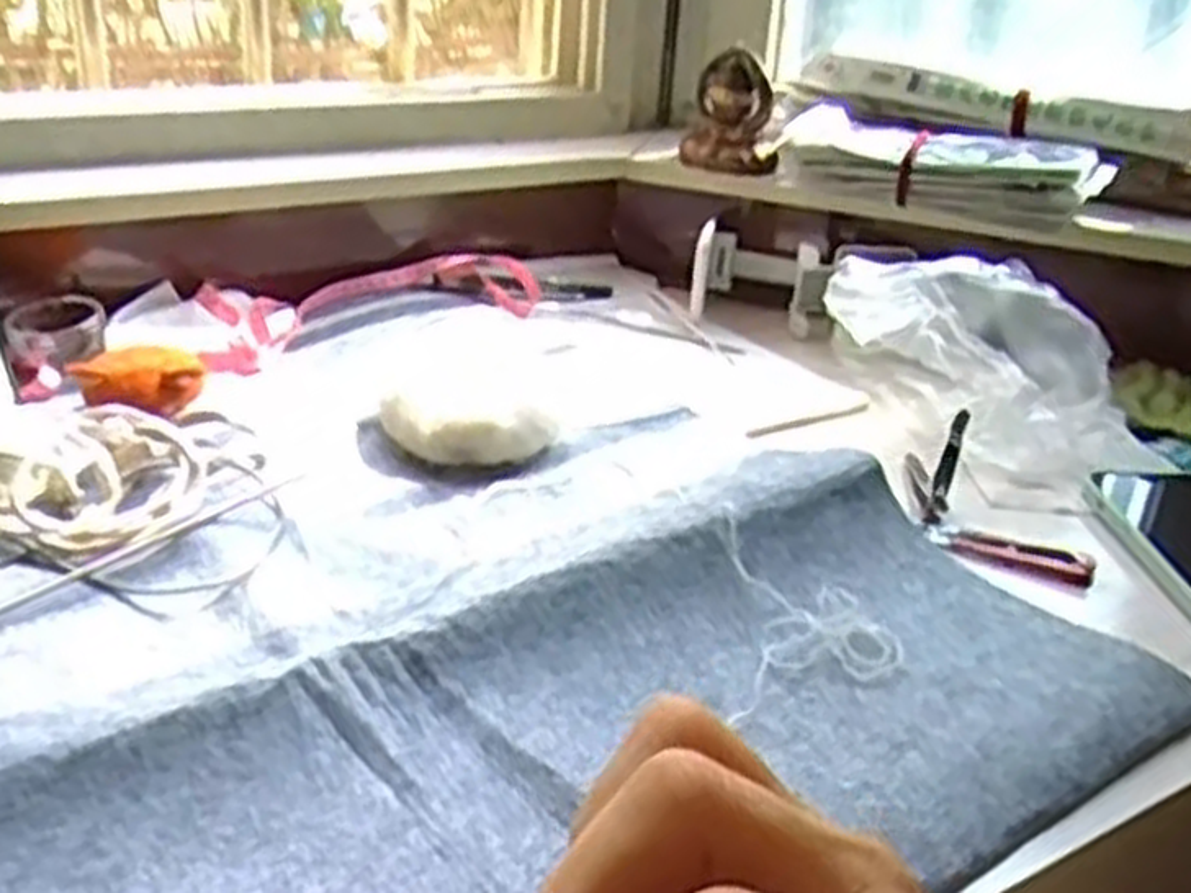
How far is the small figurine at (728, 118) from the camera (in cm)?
94.5
